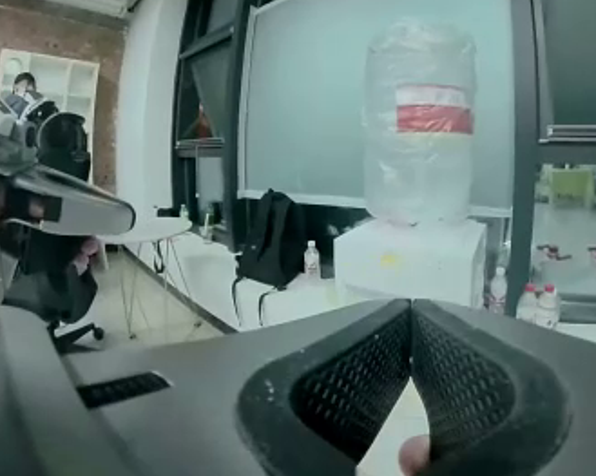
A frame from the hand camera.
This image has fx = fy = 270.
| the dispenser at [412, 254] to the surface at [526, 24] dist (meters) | 0.92 |
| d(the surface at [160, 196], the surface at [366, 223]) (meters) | 2.26 |
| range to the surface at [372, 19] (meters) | 1.00 |
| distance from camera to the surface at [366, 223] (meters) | 0.66 |
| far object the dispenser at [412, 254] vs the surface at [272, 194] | surface at [272, 194] |
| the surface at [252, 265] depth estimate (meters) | 1.53 |
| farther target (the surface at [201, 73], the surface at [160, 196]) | surface at [160, 196] |
